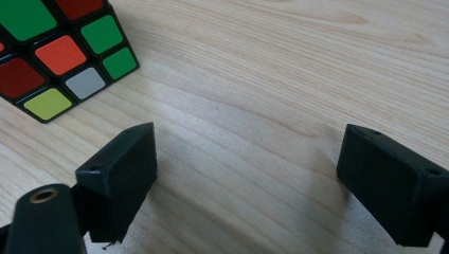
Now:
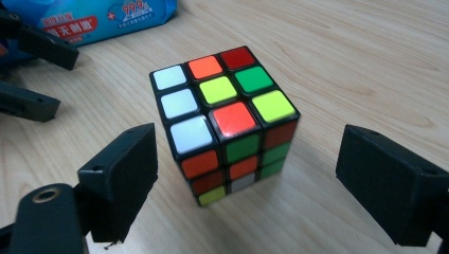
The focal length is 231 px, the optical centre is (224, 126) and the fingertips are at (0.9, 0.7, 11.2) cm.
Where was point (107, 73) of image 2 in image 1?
out of view
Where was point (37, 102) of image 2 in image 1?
out of view
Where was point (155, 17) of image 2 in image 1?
out of view
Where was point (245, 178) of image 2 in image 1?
[83, 77]
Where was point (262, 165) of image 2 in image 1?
[96, 55]
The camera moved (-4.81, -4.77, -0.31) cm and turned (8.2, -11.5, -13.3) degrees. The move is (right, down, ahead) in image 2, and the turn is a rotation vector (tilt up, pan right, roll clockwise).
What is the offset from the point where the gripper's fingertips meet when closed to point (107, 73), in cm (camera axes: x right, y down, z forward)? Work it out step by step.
In image 1: out of view, so can't triangulate
Estimated depth: about 20.7 cm
Right of the camera = (x - centre x) * depth / focal length = (107 - 224) * 20.7 / 231 = -10.5 cm
Down from the camera = (y - centre y) * depth / focal length = (73 - 126) * 20.7 / 231 = -4.7 cm
Offset = (right, down, depth) - fingertips = (-10.5, -4.7, 20.7) - (0.9, 0.7, 11.2) = (-11.4, -5.4, 9.5) cm
Between the fingers? no
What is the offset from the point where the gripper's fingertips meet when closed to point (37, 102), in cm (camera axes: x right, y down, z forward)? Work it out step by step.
In image 1: out of view, so can't triangulate
Estimated depth: about 15.5 cm
Right of the camera: about -12.7 cm
Down from the camera: about -1.7 cm
Offset = (right, down, depth) - fingertips = (-12.7, -1.7, 15.5) - (0.9, 0.7, 11.2) = (-13.6, -2.4, 4.3) cm
Between the fingers? no
